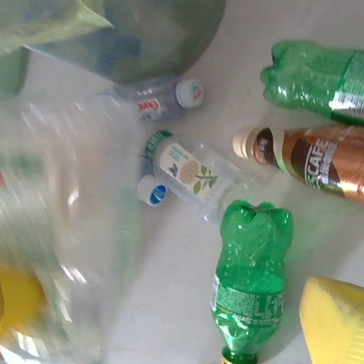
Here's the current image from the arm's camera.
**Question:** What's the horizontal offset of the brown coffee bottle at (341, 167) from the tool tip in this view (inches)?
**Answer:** Just about 5.6 in to the right.

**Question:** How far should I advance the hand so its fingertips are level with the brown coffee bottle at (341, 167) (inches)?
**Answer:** 7.0 in.

